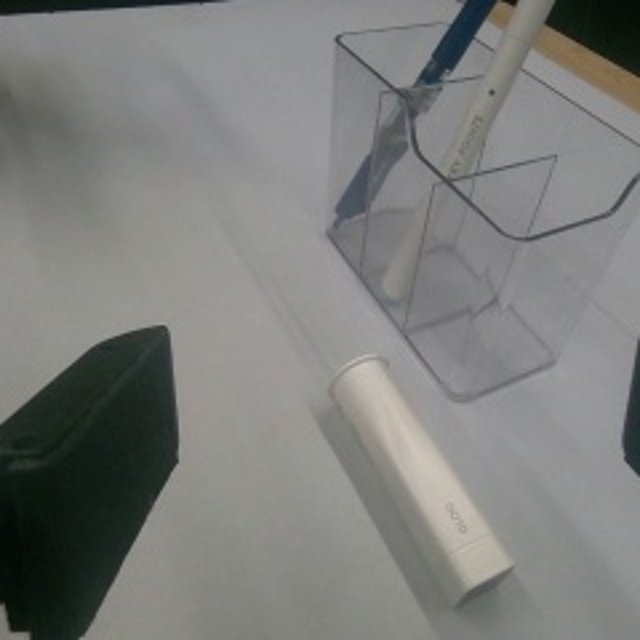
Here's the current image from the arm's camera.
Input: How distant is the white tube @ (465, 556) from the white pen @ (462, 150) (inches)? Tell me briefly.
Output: 6.3 in
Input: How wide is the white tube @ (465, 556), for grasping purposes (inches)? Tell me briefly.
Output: About 0.9 in, judging by the image.
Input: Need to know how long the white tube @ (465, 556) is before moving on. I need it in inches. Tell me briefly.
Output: Roughly 3.4 in at its longest.
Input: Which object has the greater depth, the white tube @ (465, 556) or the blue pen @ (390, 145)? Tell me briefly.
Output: I think the blue pen.
